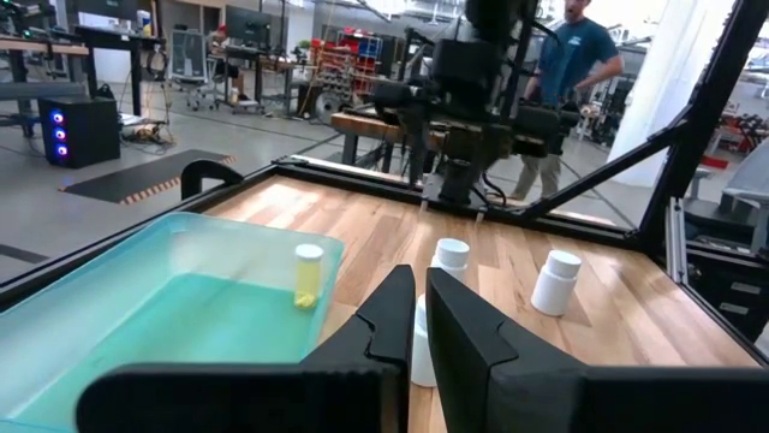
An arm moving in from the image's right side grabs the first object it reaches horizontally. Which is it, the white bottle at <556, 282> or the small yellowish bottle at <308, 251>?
the white bottle

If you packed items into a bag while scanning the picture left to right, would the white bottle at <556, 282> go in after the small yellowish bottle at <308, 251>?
yes

